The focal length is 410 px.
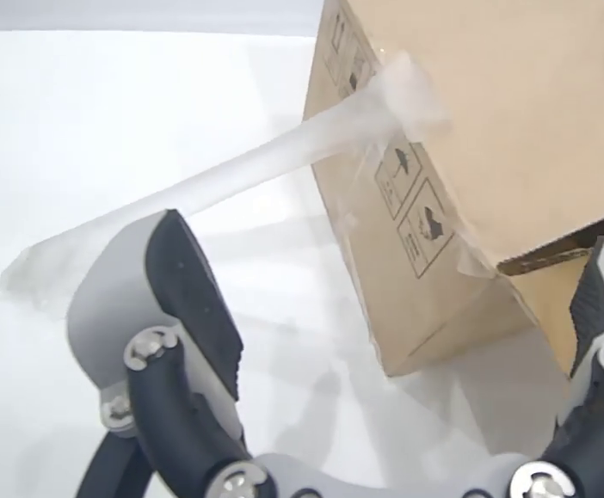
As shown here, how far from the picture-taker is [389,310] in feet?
0.849

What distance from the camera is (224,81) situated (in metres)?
0.422

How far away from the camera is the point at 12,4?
1307mm

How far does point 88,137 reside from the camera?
0.367 meters

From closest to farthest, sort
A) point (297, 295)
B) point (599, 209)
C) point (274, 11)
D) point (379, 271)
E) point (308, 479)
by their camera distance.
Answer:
point (308, 479)
point (599, 209)
point (379, 271)
point (297, 295)
point (274, 11)

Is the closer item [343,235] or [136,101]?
[343,235]

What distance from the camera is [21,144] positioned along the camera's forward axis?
355mm

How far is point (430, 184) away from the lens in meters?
0.185

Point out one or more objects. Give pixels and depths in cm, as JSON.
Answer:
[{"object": "cardboard box", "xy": [522, 95], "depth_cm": 17.5}]

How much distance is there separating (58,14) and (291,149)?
4.832 ft

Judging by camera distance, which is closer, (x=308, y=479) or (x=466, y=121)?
(x=308, y=479)

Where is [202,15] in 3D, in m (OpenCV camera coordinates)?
(-0.340, -0.792, 1.425)

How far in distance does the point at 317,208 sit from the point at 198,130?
131 mm

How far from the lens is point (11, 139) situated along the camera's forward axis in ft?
1.167

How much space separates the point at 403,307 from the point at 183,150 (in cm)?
23.9

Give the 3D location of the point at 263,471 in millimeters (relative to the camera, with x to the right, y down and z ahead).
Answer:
(-6, 34, 67)

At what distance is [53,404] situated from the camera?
0.268 meters

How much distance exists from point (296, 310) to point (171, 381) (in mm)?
232
